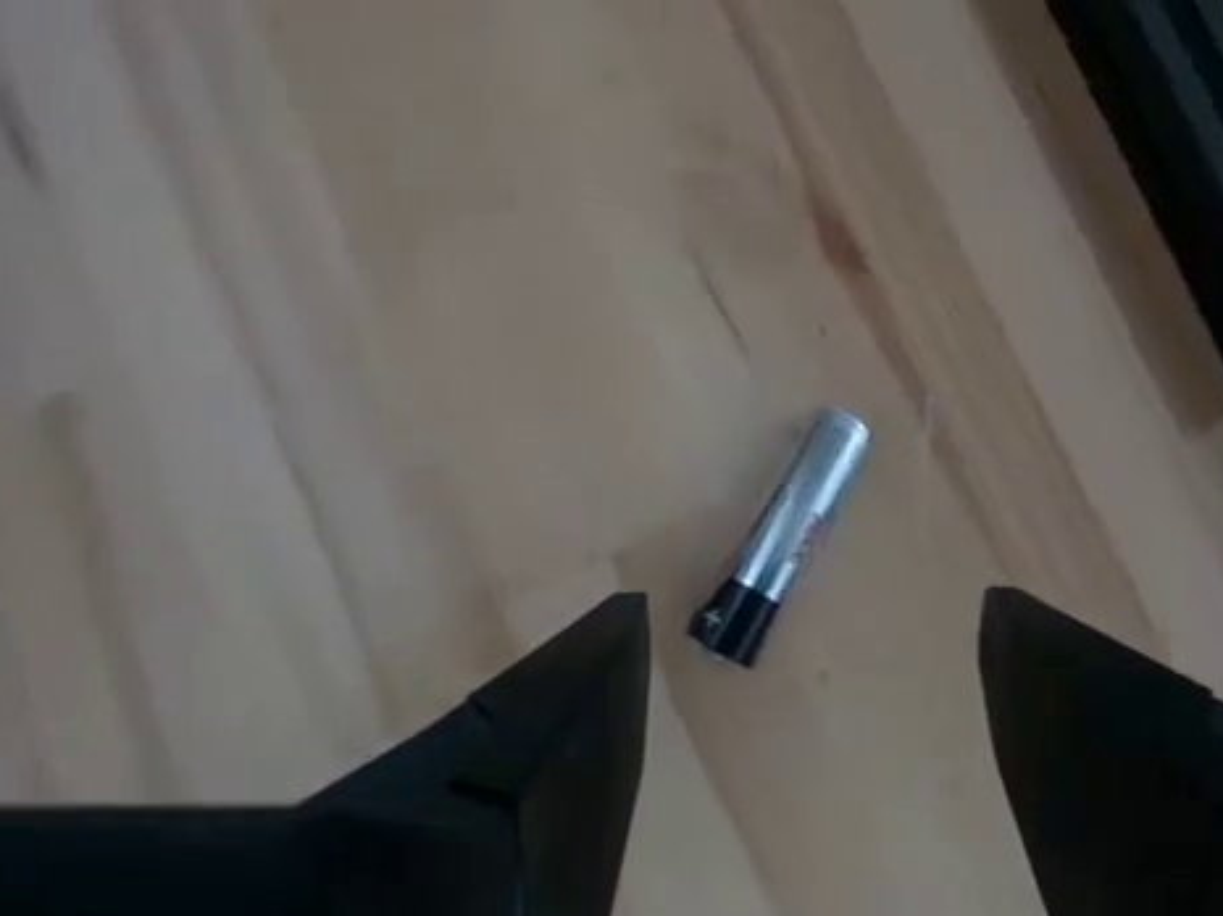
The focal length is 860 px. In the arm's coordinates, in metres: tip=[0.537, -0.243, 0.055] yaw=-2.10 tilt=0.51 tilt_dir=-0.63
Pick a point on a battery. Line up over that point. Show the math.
Battery: pixel (785, 535)
Going straight down, the gripper lands at: (758, 620)
Error right in the picture ≈ 0.005 m
Error up in the picture ≈ 0.016 m
Picture right, in the arm's axes = (cos(yaw), sin(yaw)) = (cos(-2.10), sin(-2.10)) = (-0.505, -0.863)
Picture up, in the arm's axes = (-sin(yaw), cos(yaw)) = (0.863, -0.505)
Move = error right · picture right + error up · picture up = 0.005 · (-0.505, -0.863) + 0.016 · (0.863, -0.505) = (0.011, -0.012) m
Target = tip + move = (0.537, -0.243) + (0.011, -0.012) = (0.548, -0.255) m
Distance to move = √(0.011² + (-0.012)²) = 0.016 m
Lined up before the move (within 0.02 m)? 0.016 < 0.02, so yes
